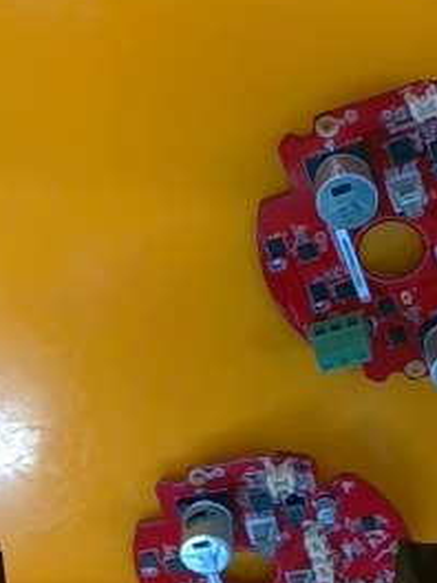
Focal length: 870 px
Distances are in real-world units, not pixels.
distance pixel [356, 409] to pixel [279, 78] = 11.3 cm
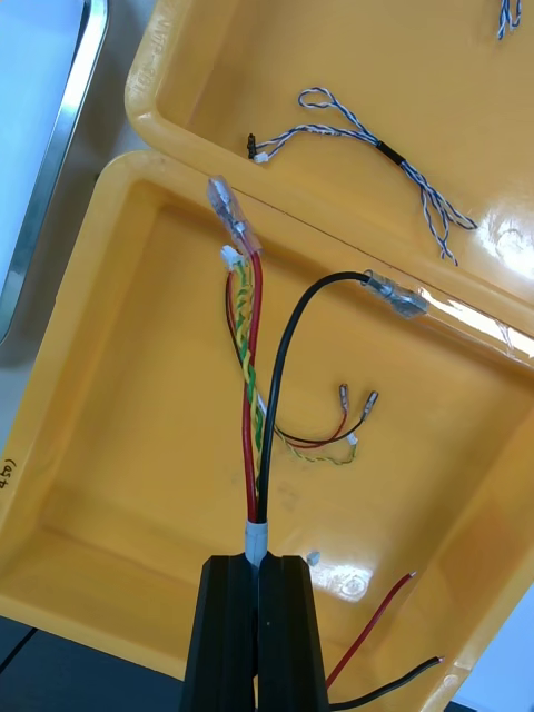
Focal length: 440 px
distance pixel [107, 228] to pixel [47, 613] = 25.0 cm
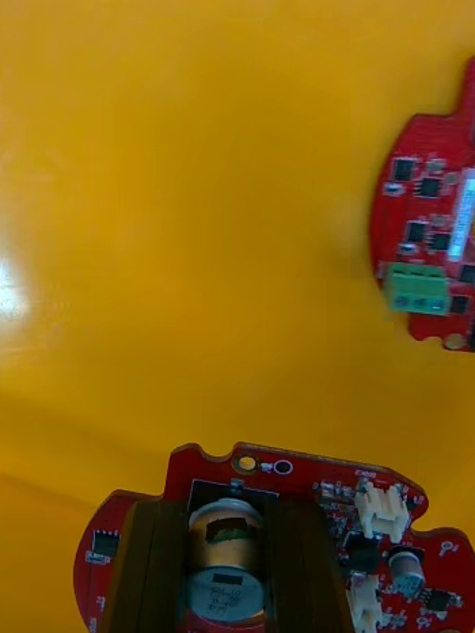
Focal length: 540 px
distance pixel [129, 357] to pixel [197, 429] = 4.0 cm
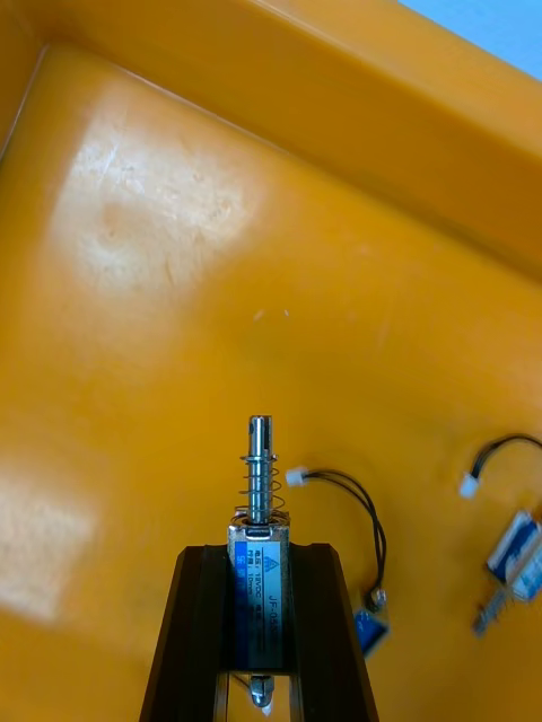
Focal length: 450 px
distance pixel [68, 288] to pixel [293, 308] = 8.6 cm
